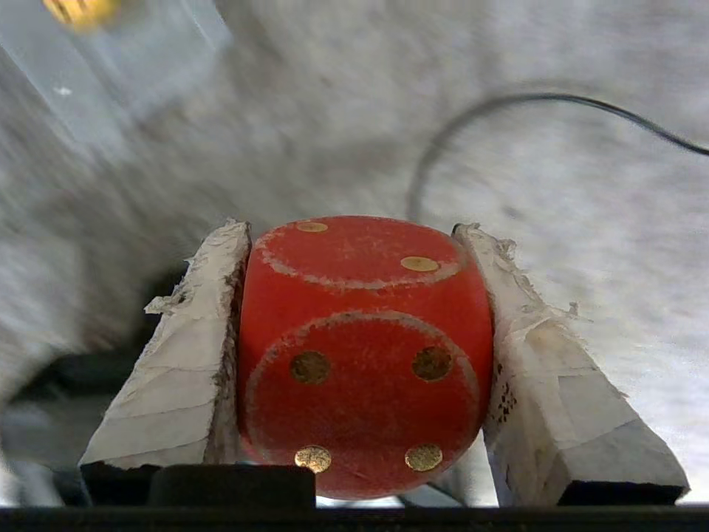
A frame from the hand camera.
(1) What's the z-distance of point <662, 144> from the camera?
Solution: Its depth is about 18.4 in.
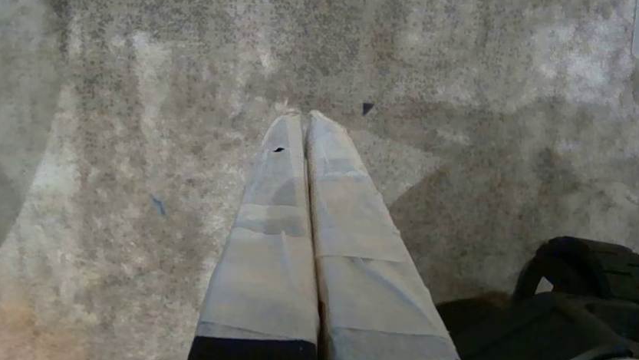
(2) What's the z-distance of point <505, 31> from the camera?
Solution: Its depth is about 20.3 in.
